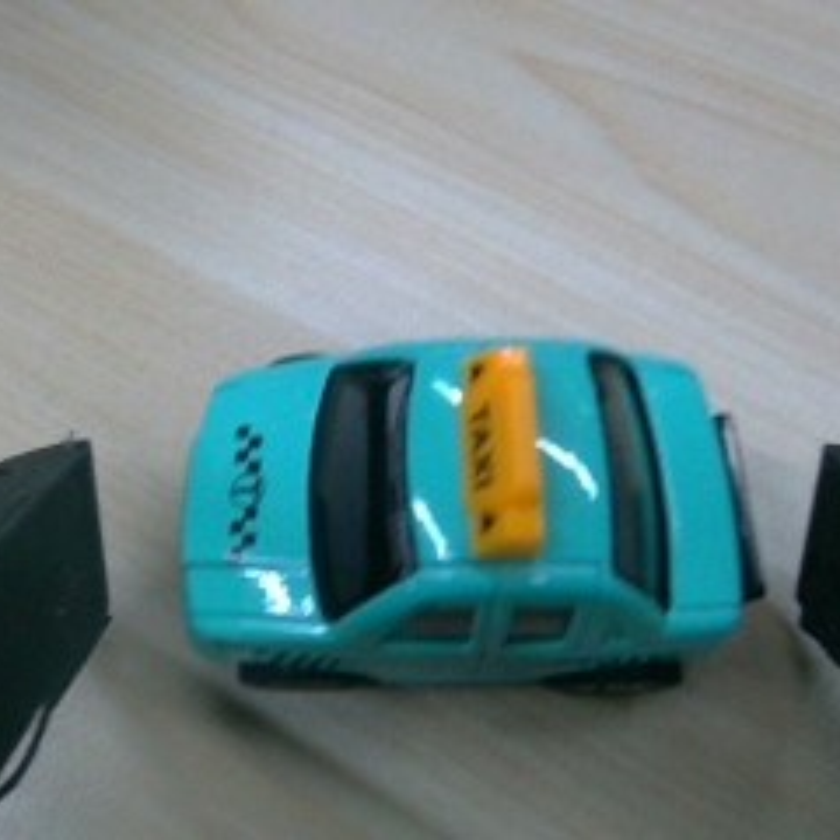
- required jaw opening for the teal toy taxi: 3.8 cm
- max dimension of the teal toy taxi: 6.2 cm
